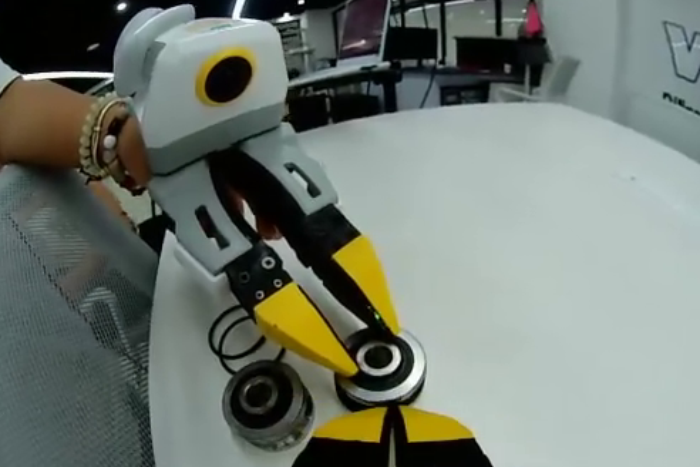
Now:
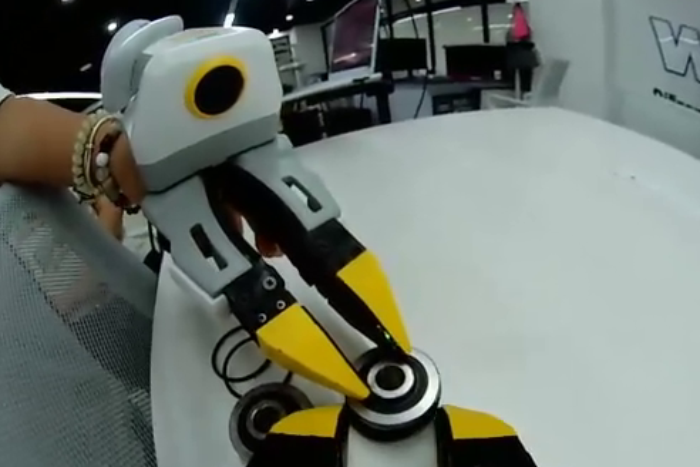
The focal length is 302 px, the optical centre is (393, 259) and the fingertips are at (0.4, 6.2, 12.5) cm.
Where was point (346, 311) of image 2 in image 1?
[339, 292]
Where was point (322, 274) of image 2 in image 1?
[318, 256]
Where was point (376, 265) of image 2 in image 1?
[370, 249]
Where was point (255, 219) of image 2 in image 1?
[256, 203]
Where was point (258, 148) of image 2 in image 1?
[262, 135]
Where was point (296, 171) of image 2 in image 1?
[298, 158]
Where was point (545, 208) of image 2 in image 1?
[542, 204]
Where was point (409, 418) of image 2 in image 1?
[394, 396]
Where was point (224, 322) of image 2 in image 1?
[222, 300]
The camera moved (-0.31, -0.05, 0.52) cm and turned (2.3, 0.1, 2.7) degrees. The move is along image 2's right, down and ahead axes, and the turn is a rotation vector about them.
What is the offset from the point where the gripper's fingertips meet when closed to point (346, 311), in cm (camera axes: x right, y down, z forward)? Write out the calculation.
Match in image 1: (339, 292)
Lens distortion: small
With the camera's turn undone = (339, 292) rotated by (-2.3, -0.1, -2.7) degrees = (340, 307)
Parallax in x = 340 − 346 = -6 px, too small to triangulate
Depth ≈ 13.8 cm
Right of the camera = (x − centre x) × depth / focal length = (346 − 393) × 13.8 / 302 = -2.1 cm
Down from the camera = (y − centre y) × depth / focal length = (311 − 259) × 13.8 / 302 = 2.4 cm
From the fingertips = (right, down, depth) − fingertips = (-2.1, 2.4, 13.8) − (0.4, 6.2, 12.5) = (-2.5, -3.8, 1.3) cm
Is that point where the fingertips would close? no
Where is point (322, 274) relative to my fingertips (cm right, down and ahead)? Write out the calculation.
Match in image 1: (318, 256)
Lens distortion: small
With the camera's turn undone = (318, 256) rotated by (-2.3, -0.1, -2.7) degrees = (318, 272)
Parallax in x = 318 − 322 = -4 px, too small to triangulate
Depth ≈ 13.1 cm
Right of the camera = (x − centre x) × depth / focal length = (322 − 393) × 13.1 / 302 = -3.1 cm
Down from the camera = (y − centre y) × depth / focal length = (274 − 259) × 13.1 / 302 = 0.7 cm
From the fingertips = (right, down, depth) − fingertips = (-3.1, 0.7, 13.1) − (0.4, 6.2, 12.5) = (-3.5, -5.5, 0.6) cm
Is that point where the fingertips would close? no
